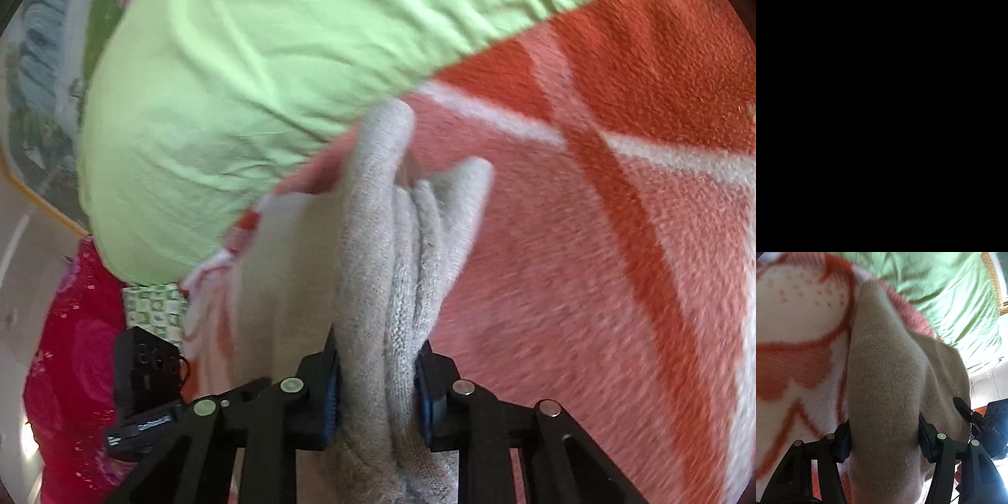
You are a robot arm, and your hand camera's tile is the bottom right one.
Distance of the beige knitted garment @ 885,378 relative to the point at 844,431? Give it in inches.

around 2 in

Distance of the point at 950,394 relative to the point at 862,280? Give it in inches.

around 10 in

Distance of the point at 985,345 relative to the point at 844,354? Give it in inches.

around 24 in

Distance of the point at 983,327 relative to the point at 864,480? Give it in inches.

around 21 in

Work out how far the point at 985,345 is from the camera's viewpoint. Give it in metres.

around 0.40 m

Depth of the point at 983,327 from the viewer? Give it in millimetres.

around 295 mm

